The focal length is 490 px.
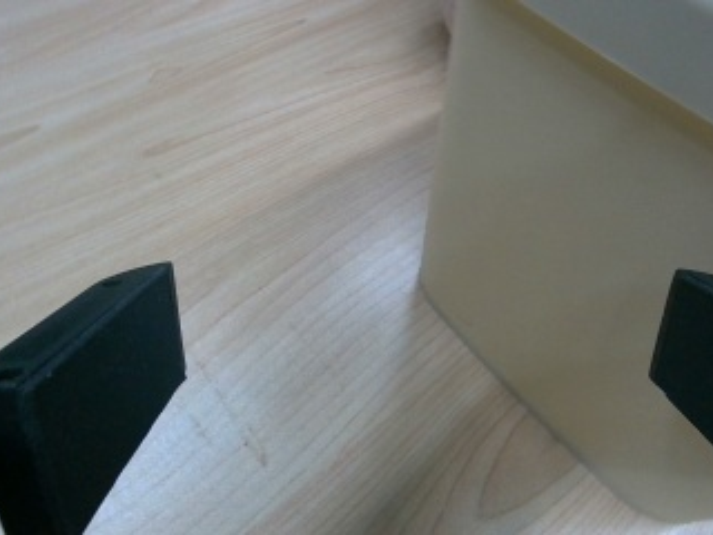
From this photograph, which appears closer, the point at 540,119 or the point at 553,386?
the point at 540,119

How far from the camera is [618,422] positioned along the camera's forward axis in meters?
0.146

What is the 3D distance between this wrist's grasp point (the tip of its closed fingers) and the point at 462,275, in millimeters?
67

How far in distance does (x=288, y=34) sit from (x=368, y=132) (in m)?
0.109

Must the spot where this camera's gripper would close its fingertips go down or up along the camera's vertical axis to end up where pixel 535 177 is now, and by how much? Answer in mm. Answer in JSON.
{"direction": "up", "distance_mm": 30}

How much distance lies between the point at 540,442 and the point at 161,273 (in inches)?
5.82

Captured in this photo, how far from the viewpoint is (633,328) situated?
115 mm

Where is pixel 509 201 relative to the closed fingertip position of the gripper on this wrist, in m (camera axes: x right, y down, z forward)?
(0.029, -0.026, 0.020)

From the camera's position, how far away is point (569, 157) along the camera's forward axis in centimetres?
10.3

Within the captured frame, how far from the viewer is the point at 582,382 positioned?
0.494 ft

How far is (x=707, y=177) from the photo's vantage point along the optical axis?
0.084 m

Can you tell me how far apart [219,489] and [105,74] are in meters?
0.249

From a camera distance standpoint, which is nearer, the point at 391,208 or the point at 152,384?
the point at 152,384

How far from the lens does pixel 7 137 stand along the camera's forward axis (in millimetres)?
257

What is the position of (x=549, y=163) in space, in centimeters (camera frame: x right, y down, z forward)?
(4.5, -2.4, 11.0)

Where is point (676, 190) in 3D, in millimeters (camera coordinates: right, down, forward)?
(61, -15, 89)

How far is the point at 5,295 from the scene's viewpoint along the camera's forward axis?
203mm

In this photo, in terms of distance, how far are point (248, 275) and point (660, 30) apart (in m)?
0.170

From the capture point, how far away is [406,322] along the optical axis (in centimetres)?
19.9

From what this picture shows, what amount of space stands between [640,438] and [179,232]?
196mm

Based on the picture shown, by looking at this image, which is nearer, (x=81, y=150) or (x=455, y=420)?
(x=455, y=420)

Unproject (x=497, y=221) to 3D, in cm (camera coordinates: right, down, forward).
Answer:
(4.2, -1.4, 14.3)

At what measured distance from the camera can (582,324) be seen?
0.133m

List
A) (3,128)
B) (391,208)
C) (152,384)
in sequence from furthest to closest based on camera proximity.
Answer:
(3,128) → (391,208) → (152,384)

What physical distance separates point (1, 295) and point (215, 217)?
92 millimetres

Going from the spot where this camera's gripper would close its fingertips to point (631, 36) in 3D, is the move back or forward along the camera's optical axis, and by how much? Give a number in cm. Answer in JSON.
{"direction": "back", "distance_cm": 3.5}

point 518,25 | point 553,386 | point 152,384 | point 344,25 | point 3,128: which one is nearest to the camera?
point 152,384
